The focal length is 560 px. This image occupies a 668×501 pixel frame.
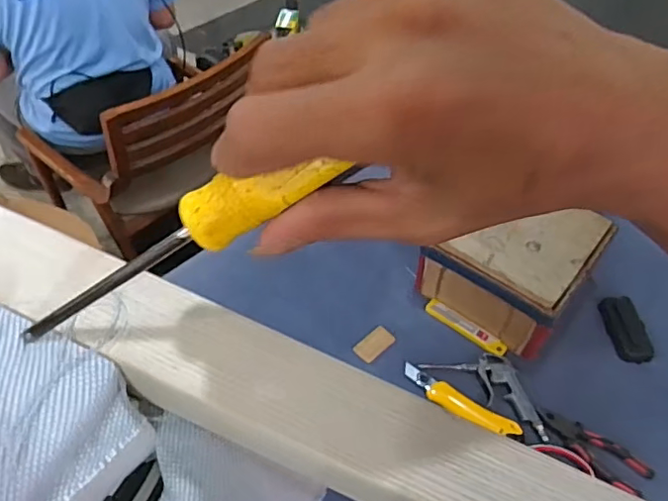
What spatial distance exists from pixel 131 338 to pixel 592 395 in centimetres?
86.2

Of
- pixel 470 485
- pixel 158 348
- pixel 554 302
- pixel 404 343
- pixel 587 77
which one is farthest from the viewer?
pixel 404 343

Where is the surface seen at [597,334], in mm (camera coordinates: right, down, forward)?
(416, 132, 876)

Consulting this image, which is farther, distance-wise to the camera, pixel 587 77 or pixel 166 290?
pixel 166 290

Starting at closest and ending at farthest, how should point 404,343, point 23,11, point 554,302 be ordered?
point 554,302, point 404,343, point 23,11

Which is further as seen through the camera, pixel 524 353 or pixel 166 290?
pixel 524 353

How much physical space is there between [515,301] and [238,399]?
623 millimetres

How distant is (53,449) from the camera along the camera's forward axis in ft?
0.685

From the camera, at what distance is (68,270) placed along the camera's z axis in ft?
0.810

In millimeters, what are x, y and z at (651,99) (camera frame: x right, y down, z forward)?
(92, -44, 160)

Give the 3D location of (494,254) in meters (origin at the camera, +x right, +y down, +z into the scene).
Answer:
(0.231, 0.006, 0.799)

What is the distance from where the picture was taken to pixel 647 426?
0.819 meters

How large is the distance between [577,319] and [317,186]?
0.838 meters

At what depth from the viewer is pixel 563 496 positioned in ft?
0.682

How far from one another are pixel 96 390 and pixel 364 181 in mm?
135

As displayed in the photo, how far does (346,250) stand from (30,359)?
0.728 meters

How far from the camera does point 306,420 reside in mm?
216

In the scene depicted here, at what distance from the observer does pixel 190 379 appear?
0.727ft

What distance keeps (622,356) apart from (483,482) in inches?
28.94

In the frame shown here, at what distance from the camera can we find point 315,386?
0.733 ft

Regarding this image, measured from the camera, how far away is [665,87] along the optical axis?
0.165m

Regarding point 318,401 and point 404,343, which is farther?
point 404,343

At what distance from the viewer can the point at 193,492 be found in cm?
24.4
